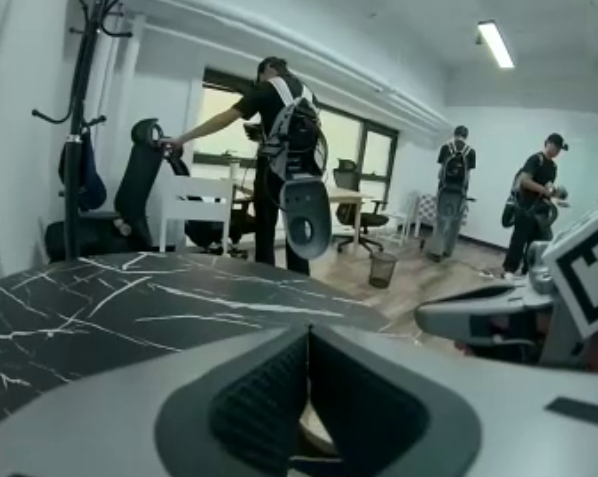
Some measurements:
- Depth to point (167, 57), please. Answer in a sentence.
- The distance from the camera to point (167, 57) is 1.81 m.
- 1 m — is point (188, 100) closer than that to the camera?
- nope
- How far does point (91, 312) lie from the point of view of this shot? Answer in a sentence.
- Relative to the camera, point (91, 312) sits at a depth of 0.38 m.
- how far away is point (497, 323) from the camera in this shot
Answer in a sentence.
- The photo places point (497, 323) at a depth of 0.18 m.
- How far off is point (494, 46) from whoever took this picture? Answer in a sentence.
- Point (494, 46) has a depth from the camera of 2.39 m.
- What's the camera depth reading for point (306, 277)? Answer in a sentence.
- The photo places point (306, 277) at a depth of 0.67 m.
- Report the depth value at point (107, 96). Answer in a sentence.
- The estimated depth of point (107, 96) from the camera is 1.51 m.
